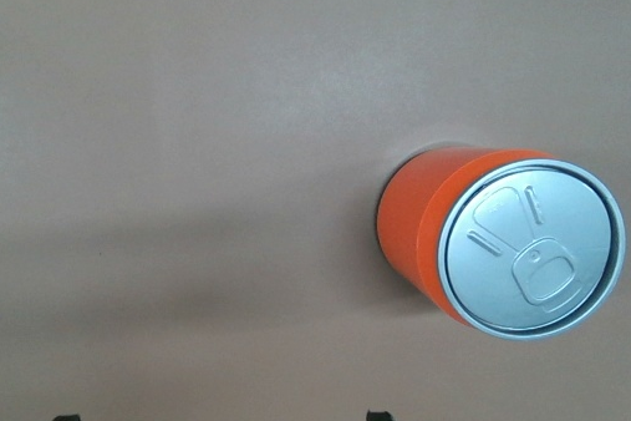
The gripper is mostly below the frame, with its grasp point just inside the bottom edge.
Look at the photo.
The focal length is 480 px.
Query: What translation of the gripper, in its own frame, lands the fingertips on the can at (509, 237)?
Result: Right by 23.6 cm; up by 3.6 cm; forward by 26.2 cm.
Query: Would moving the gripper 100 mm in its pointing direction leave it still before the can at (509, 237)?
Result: Yes.
